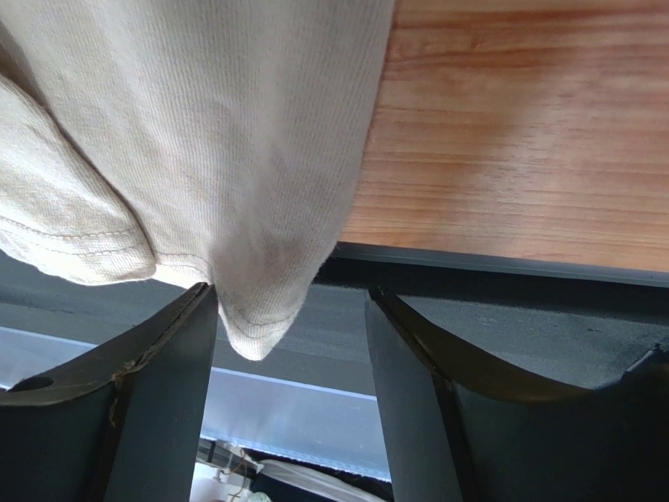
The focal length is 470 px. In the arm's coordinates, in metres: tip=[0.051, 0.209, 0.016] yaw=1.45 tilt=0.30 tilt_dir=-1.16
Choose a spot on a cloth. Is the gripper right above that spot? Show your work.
Cloth: at (103, 125)
Going straight down, the gripper lands at: (288, 292)
Error right in the image ~ -0.042 m
Error up in the image ~ 0.059 m
Image right, in the arm's axes = (cos(yaw), sin(yaw)) = (cos(1.45), sin(1.45)) = (0.121, 0.993)
Image up, in the arm's axes = (-sin(yaw), cos(yaw)) = (-0.993, 0.121)
Move = error right * image right + error up * image up = -0.042 * (0.121, 0.993) + 0.059 * (-0.993, 0.121) = (-0.064, -0.035) m
Target = tip + move = (0.051, 0.209) + (-0.064, -0.035) = (-0.013, 0.174) m
Distance to move = sqrt((-0.064)**2 + (-0.035)**2) = 0.073 m
Lined up (within 0.02 m)? 0.073 >= 0.02, so no
